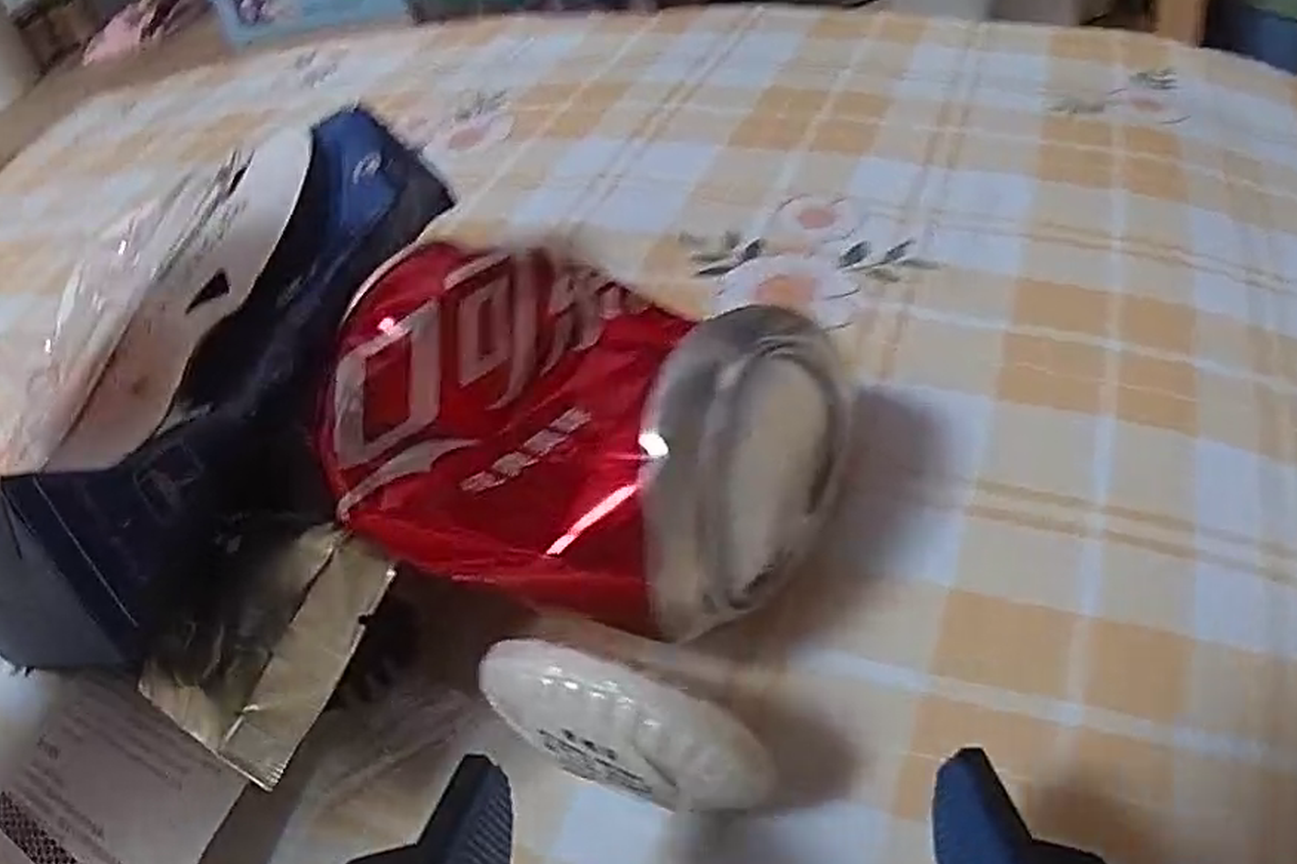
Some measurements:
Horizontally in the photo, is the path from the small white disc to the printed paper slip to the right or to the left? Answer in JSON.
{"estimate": "left"}
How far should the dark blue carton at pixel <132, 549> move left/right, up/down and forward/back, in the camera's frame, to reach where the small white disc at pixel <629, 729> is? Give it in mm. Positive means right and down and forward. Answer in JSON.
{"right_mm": 93, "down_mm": 27, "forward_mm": -5}
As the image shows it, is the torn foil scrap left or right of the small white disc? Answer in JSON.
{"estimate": "left"}
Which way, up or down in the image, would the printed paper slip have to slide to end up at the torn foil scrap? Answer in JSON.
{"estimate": "up"}
